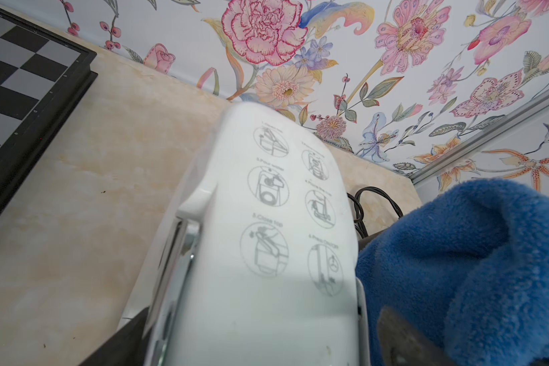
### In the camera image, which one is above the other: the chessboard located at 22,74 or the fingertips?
The chessboard located at 22,74.

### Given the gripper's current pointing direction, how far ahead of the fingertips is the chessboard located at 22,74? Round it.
24 centimeters.

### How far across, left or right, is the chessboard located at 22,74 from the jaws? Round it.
Left: 30 centimeters.

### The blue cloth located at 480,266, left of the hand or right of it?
Right.

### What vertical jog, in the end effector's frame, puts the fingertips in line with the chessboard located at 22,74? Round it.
Up: 9 centimeters.

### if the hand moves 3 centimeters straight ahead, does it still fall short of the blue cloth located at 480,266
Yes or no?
No.

